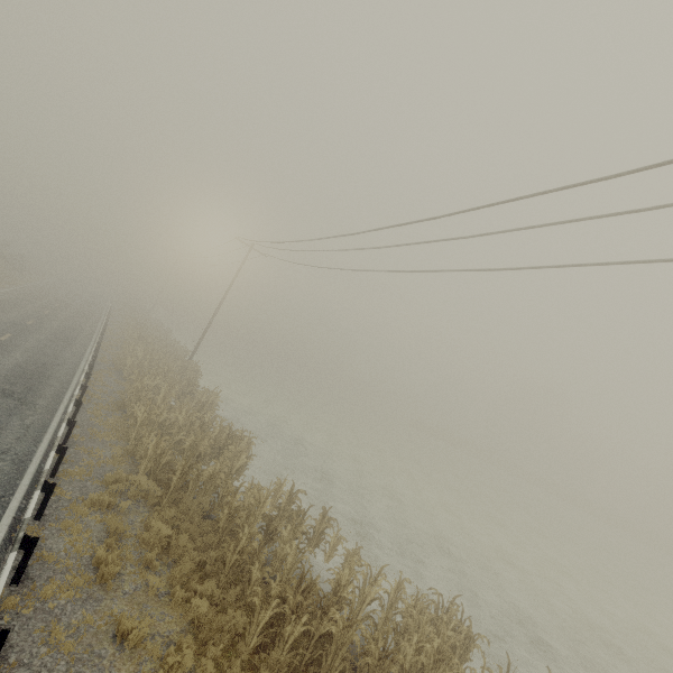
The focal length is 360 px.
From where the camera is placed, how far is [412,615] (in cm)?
919

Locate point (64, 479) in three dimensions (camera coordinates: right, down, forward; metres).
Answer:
(-7.76, 4.12, 10.40)

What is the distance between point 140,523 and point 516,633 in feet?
44.5

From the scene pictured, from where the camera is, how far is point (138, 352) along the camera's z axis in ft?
78.4

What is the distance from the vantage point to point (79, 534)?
8.44m

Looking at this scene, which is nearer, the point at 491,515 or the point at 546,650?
the point at 546,650

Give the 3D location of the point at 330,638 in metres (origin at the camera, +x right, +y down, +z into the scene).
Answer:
(-0.12, 6.46, 7.53)

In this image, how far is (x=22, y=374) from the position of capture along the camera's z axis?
1577 centimetres

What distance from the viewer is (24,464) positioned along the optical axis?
10.0m

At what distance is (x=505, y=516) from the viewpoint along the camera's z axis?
30581 millimetres

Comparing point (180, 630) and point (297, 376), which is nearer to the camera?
point (180, 630)

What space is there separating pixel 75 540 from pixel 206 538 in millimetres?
3001

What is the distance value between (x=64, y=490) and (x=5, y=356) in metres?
11.1

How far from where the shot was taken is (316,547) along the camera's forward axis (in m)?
12.9

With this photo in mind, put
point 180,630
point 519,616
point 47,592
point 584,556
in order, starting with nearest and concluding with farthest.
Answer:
1. point 47,592
2. point 180,630
3. point 519,616
4. point 584,556

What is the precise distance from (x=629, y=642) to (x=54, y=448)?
971 inches

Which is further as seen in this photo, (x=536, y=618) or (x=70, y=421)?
(x=536, y=618)

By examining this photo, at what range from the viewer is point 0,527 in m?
7.74

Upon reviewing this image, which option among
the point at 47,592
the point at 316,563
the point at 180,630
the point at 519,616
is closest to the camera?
the point at 47,592
